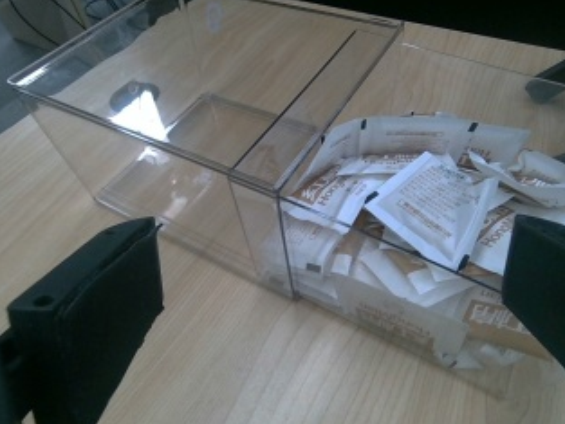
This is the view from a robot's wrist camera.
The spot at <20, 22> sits 1607 mm from the camera.
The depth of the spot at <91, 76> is 273 mm.
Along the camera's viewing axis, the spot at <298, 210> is 227 mm out.
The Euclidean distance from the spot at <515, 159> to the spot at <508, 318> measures 113 mm.
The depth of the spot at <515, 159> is 245 mm.
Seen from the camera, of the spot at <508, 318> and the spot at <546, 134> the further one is the spot at <546, 134>.
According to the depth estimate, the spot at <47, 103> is 223 mm from the camera.
